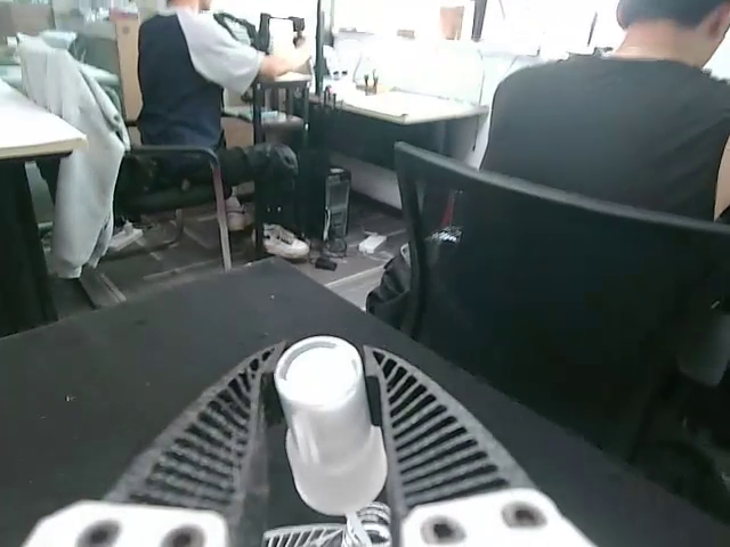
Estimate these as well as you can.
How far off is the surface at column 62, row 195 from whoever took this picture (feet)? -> The camera is 5.0 feet from the surface at column 62, row 195.
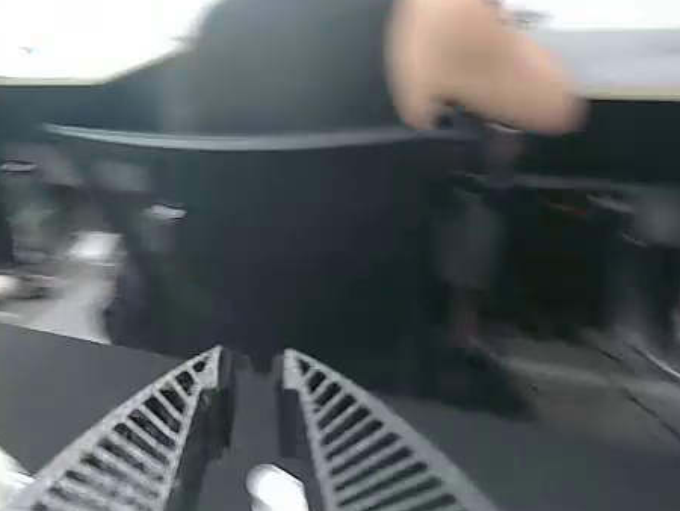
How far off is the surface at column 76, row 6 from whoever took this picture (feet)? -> The camera is 8.9 feet from the surface at column 76, row 6.
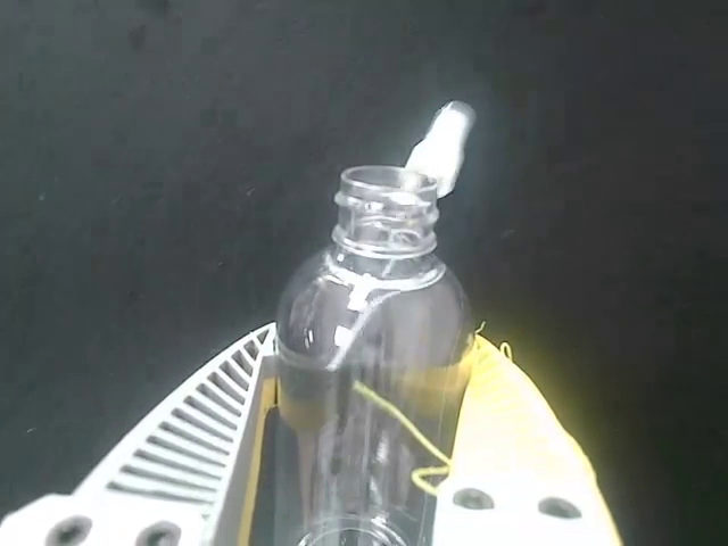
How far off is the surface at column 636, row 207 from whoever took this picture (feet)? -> The camera is 0.8 feet from the surface at column 636, row 207.
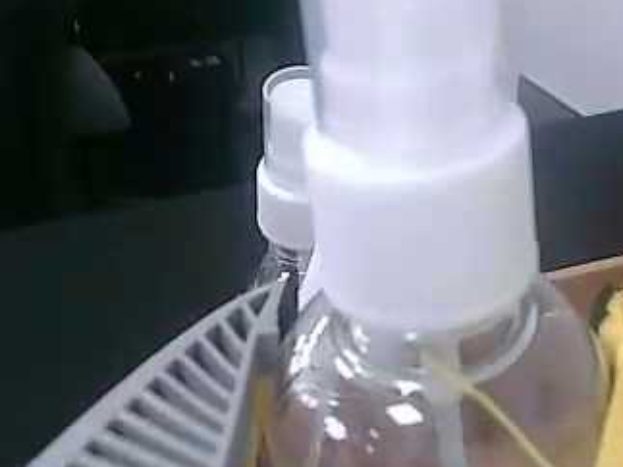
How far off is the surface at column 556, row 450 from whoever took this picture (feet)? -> The camera is 0.3 feet from the surface at column 556, row 450.
